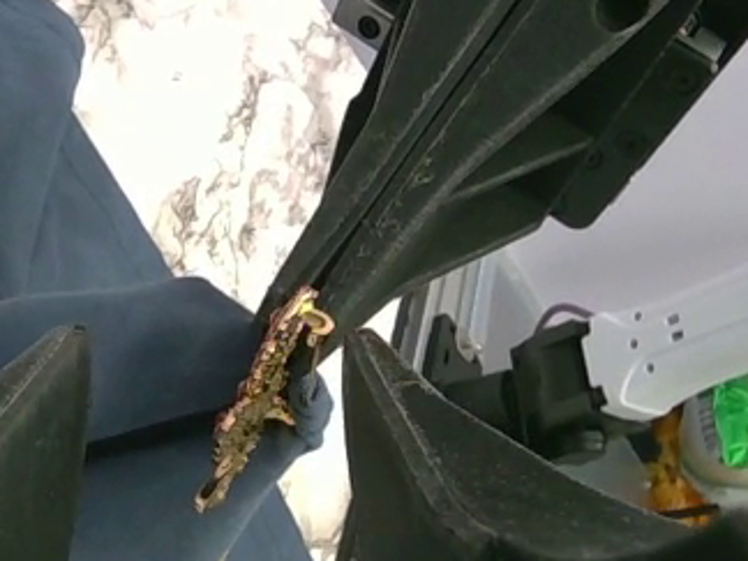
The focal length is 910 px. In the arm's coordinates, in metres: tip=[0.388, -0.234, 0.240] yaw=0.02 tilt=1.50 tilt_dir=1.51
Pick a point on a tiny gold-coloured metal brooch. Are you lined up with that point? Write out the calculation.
Tiny gold-coloured metal brooch: at (259, 405)
Going straight down, the gripper lands at: (110, 387)
Offset right in the picture ≈ 0.010 m
Offset up in the picture ≈ -0.007 m
Picture right, in the arm's axes = (cos(yaw), sin(yaw)) = (cos(0.02), sin(0.02)) = (1.000, 0.020)
Picture up, in the arm's axes = (-sin(yaw), cos(yaw)) = (-0.020, 1.000)
Move = offset right · picture right + offset up · picture up = 0.010 · (1.000, 0.020) + (-0.007) · (-0.020, 1.000) = (0.010, -0.007) m
Goal = tip + move = (0.388, -0.234) + (0.010, -0.007) = (0.398, -0.241) m
Distance to move = √(0.010² + (-0.007)²) = 0.012 m
Lined up (within 0.02 m)? 0.012 < 0.02, so yes
